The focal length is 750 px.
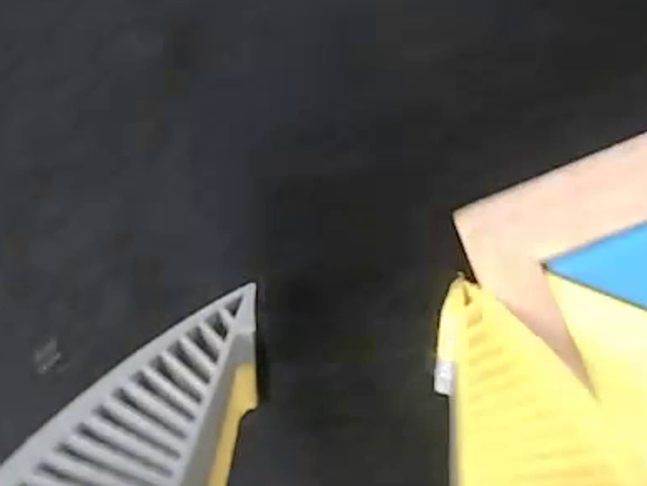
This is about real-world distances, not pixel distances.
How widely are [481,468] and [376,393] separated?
0.04 meters

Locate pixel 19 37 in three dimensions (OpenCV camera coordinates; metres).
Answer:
(-0.048, -0.033, 0.118)

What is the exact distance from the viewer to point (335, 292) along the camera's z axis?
12.3 centimetres

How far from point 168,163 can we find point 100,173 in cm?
1.1

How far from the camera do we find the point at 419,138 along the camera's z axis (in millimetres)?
115

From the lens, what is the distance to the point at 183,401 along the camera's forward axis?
0.10 metres

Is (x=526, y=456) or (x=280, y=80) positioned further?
(x=280, y=80)

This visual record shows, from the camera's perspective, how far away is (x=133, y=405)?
0.325 ft

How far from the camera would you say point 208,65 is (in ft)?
0.38

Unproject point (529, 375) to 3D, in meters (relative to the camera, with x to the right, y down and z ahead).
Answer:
(0.027, 0.017, 0.103)

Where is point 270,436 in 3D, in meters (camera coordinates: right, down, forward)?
(-0.009, 0.033, 0.131)

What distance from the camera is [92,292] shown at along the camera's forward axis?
0.13 m

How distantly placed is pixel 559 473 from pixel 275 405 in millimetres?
54

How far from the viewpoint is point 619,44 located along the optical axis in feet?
0.36

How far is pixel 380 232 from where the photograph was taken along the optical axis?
12.0 centimetres

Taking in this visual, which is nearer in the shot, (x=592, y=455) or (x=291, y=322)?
(x=592, y=455)

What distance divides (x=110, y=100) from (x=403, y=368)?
64 millimetres

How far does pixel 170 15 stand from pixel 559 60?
0.06 m

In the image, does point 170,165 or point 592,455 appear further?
point 170,165

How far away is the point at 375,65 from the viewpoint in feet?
0.37

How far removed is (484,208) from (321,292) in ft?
0.10
